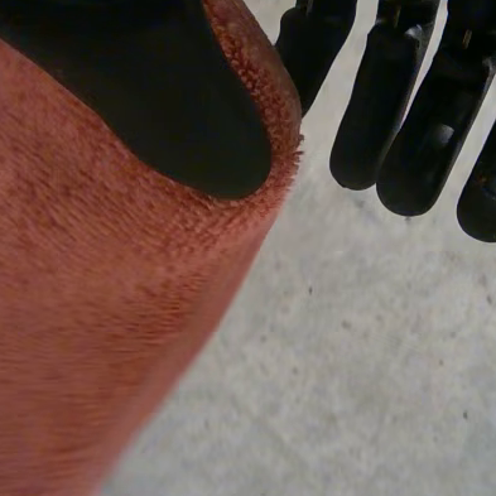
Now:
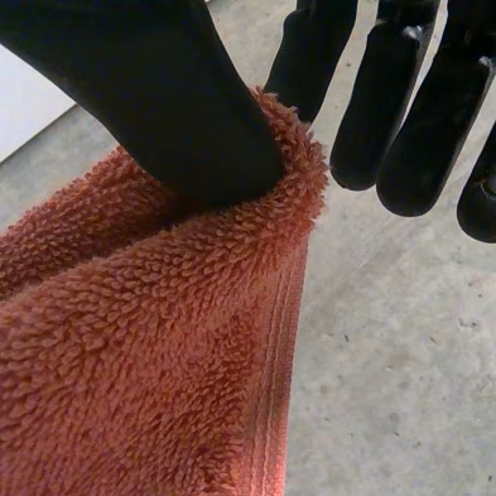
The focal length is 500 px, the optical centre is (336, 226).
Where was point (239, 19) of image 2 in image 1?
out of view
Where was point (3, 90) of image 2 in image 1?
out of view
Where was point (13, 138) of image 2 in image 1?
out of view
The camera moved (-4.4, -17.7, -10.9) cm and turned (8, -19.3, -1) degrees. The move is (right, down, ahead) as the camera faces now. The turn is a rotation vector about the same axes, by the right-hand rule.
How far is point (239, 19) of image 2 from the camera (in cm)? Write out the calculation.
Match in image 1: out of view, so can't triangulate
Depth by eye ≈ 93.5 cm
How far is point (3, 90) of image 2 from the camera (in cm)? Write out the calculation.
Match in image 1: out of view, so can't triangulate
Depth by eye ≈ 78.7 cm
